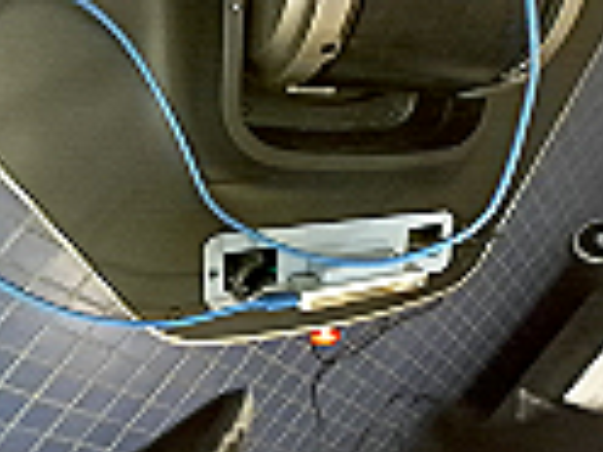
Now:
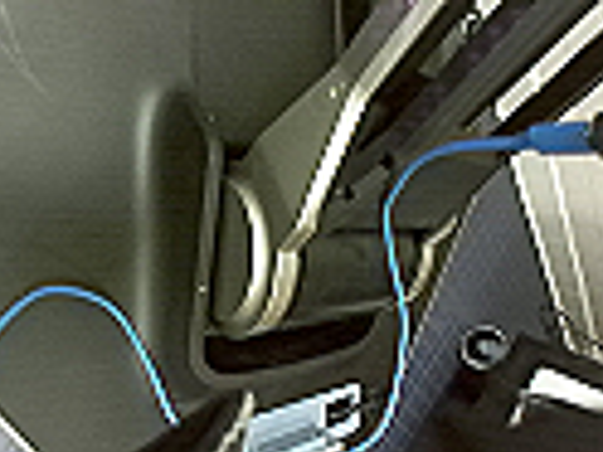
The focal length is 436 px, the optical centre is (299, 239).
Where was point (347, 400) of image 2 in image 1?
[436, 230]
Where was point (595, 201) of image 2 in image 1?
out of view
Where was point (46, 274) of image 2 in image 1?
out of view
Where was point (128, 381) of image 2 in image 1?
[148, 143]
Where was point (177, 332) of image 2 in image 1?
[206, 79]
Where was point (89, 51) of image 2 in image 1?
out of view
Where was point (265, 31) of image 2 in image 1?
out of view
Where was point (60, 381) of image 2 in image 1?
[58, 123]
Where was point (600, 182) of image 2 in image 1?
out of view
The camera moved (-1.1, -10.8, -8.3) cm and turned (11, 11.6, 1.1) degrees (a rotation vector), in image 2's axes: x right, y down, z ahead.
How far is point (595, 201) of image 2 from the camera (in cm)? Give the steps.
Same point in image 1: out of view, so can't triangulate
Estimated depth ≈ 119.2 cm
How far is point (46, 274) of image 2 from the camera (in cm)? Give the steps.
Same point in image 1: out of view, so can't triangulate
Estimated depth ≈ 27.1 cm
